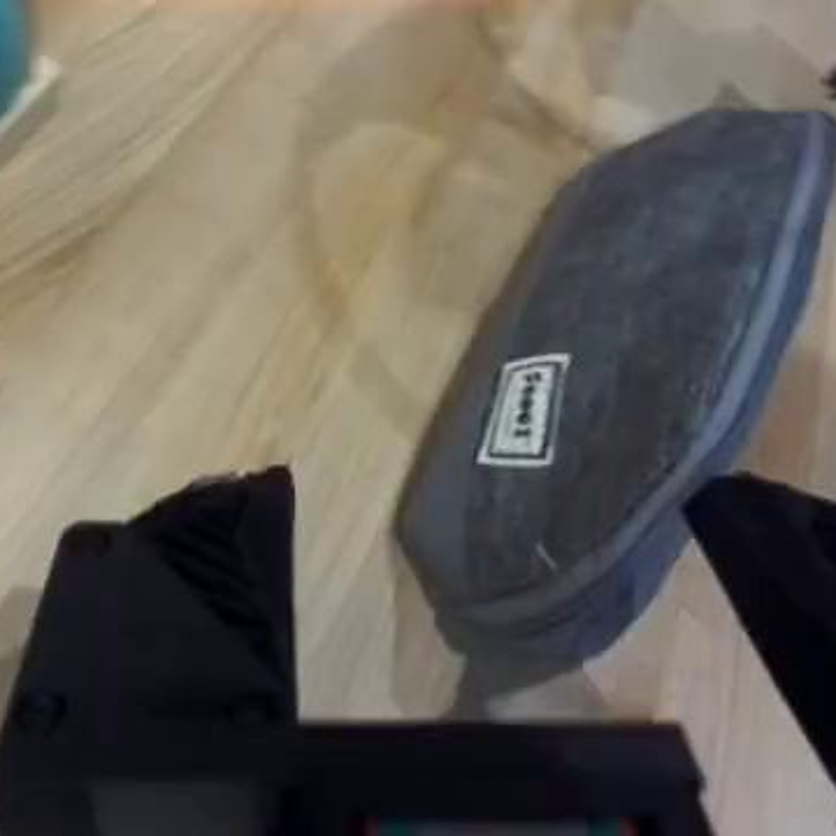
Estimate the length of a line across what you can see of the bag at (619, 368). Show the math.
Real span: about 17.6 cm
Edges: (466, 653), (759, 109)
Apparent span = sqrt((759 - 466)^2 + (653 - 109)^2) = 618 px
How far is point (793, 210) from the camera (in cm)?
21.1
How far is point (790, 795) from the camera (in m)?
0.272
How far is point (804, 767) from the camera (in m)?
0.278
